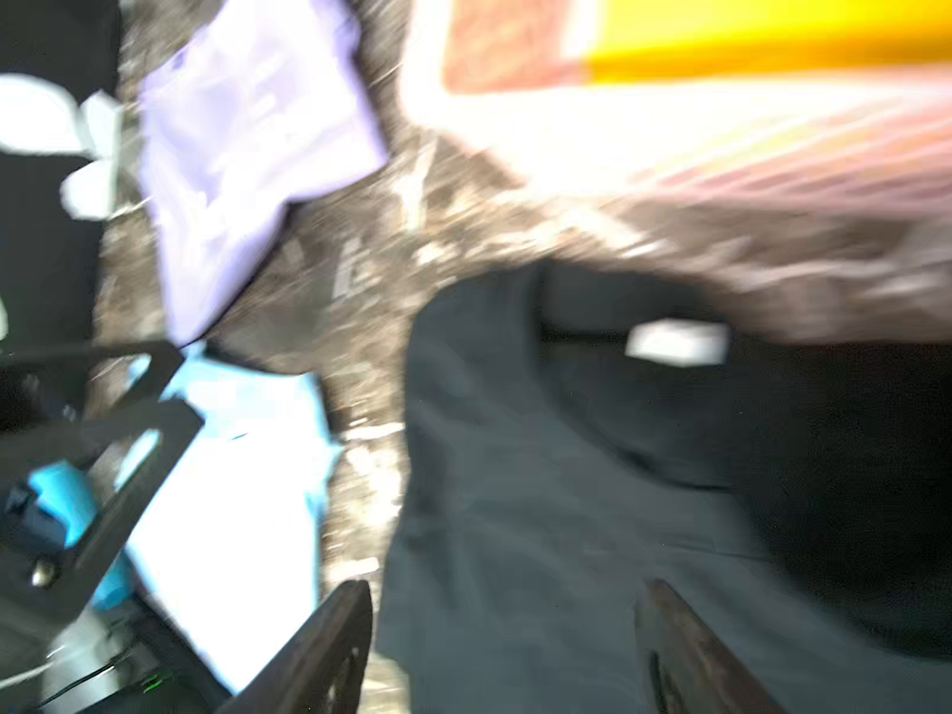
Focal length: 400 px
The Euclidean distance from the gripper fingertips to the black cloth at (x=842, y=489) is 5.2 inches.
